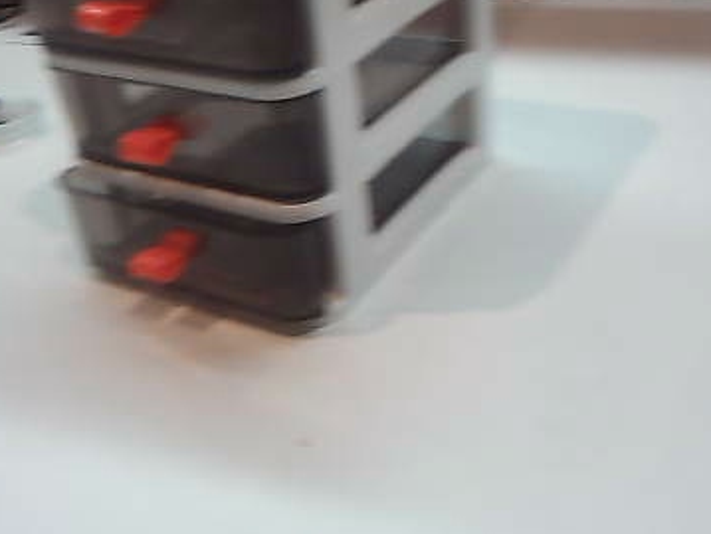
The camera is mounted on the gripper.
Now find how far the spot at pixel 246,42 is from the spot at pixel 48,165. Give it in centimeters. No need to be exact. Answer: Looks like 26 cm.
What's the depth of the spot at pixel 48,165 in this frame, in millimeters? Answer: The camera is 512 mm from the spot at pixel 48,165.
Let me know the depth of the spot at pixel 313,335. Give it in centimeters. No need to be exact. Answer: That's 36 cm.
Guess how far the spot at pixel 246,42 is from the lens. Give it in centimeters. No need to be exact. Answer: 29 cm, roughly.
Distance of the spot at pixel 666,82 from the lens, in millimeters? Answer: Its depth is about 521 mm.
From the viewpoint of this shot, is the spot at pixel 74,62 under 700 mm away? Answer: Yes.
